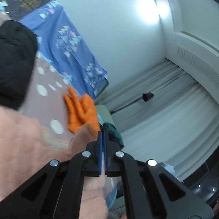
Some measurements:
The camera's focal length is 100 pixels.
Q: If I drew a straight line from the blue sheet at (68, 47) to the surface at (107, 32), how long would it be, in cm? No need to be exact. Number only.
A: 56
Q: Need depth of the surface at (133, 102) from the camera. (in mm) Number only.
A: 1576
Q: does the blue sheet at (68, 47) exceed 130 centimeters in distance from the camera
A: no
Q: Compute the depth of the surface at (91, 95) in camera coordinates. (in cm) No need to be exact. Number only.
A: 137
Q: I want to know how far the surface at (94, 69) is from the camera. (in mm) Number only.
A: 1228
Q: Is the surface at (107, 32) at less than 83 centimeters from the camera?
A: no
